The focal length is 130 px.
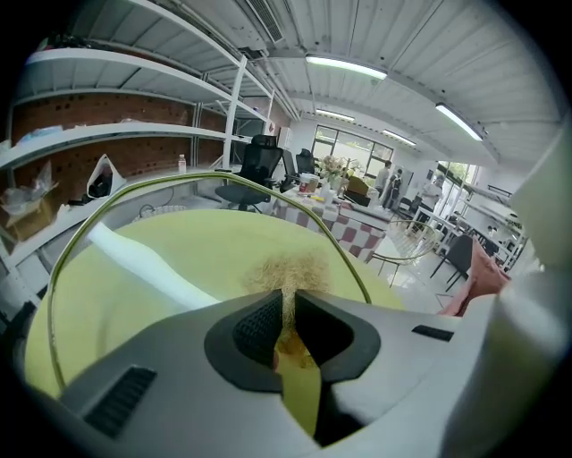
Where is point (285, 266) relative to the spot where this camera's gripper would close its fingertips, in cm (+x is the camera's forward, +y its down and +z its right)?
(0.2, -1.7, -0.8)

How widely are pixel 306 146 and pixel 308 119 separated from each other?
111.1 cm

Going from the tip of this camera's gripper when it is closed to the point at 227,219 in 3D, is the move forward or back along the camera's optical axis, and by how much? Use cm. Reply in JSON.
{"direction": "forward", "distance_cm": 19.6}

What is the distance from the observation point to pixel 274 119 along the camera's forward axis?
3.67 m

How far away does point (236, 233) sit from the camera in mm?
273

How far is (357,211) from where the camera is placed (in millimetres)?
662

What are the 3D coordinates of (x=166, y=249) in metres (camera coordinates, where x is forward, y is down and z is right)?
(0.184, 0.043, -0.203)

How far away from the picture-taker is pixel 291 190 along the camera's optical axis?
1.00 metres

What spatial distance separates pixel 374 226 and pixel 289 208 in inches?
18.76

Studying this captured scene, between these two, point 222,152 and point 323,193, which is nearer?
point 323,193

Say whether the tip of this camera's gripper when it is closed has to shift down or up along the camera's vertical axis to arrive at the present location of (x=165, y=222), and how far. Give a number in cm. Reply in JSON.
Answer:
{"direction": "up", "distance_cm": 5.7}

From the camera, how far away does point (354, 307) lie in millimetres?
63

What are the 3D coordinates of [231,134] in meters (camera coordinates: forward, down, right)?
(1.352, -1.049, -0.643)

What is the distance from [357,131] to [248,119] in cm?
447.4

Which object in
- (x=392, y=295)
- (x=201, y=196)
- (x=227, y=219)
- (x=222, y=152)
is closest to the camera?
(x=392, y=295)

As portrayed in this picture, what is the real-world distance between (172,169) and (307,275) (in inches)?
71.31

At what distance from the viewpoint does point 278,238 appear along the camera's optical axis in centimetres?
28.9

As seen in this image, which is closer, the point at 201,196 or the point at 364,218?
the point at 364,218

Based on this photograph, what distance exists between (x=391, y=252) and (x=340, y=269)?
2.999 ft

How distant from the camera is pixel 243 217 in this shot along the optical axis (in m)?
0.33

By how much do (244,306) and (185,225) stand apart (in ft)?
0.87

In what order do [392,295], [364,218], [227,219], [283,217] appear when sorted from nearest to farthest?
1. [392,295]
2. [227,219]
3. [364,218]
4. [283,217]

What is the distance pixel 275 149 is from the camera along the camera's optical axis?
1574mm

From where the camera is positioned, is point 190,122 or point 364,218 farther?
point 190,122

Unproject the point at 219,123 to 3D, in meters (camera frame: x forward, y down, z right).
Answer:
(1.773, -1.634, -1.083)

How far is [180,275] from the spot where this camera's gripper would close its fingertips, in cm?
16.7

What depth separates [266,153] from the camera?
1586 mm
